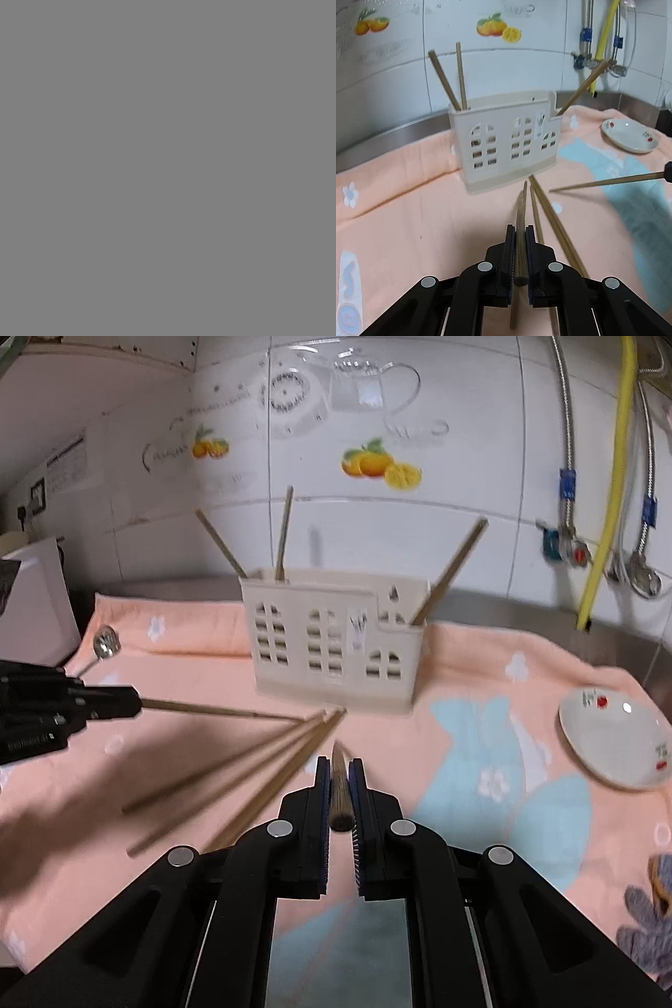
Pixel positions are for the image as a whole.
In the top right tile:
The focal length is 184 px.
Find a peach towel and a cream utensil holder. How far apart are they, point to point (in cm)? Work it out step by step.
Peach towel: at (405, 218), depth: about 25.2 cm
Cream utensil holder: at (507, 146), depth: about 27.7 cm
Gap across the image: about 19.9 cm
Depth gap = 27.7 - 25.2 = 2.5 cm
Straight-line distance = sqrt(gap across the image^2 + depth gap^2) = sqrt(19.9^2 + 2.5^2) = 20.1 cm
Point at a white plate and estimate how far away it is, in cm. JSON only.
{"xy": [629, 136], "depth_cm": 48.2}
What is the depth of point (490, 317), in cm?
15.7
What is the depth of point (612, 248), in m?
0.225
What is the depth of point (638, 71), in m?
0.461
